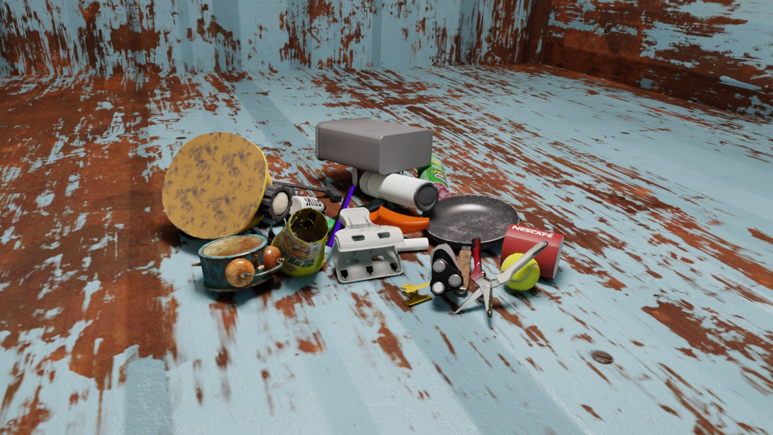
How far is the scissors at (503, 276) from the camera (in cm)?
92.8
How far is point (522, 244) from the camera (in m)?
0.995
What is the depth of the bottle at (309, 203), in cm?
119.1
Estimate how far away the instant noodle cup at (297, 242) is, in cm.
95.9
